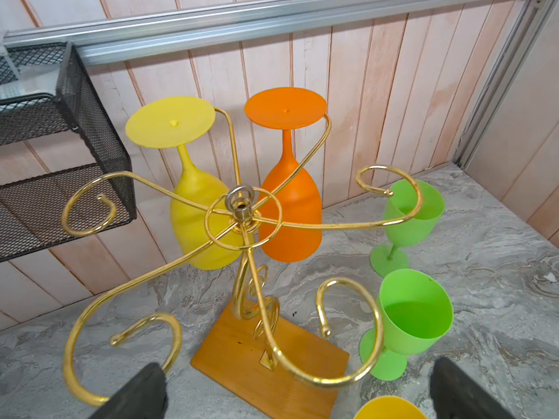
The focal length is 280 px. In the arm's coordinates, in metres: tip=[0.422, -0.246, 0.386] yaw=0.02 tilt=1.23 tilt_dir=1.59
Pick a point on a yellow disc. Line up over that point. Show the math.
Yellow disc: pixel (171, 121)
Going straight down, the gripper lands: below the picture
Offset right in the picture ~ -0.109 m
Offset up in the picture ~ 0.191 m
Picture right, in the arm's axes = (cos(yaw), sin(yaw)) = (cos(0.02), sin(0.02)) = (1.000, 0.020)
Picture up, in the arm's axes = (-sin(yaw), cos(yaw)) = (-0.020, 1.000)
Move = offset right * picture right + offset up * picture up = -0.109 * (1.000, 0.020) + 0.191 * (-0.020, 1.000) = (-0.113, 0.189) m
Target = tip + move = (0.422, -0.246) + (-0.113, 0.189) = (0.309, -0.057) m
Distance to move = sqrt((-0.113)**2 + 0.189**2) = 0.220 m
Lined up before the move (within 0.02 m)? 0.220 >= 0.02, so no
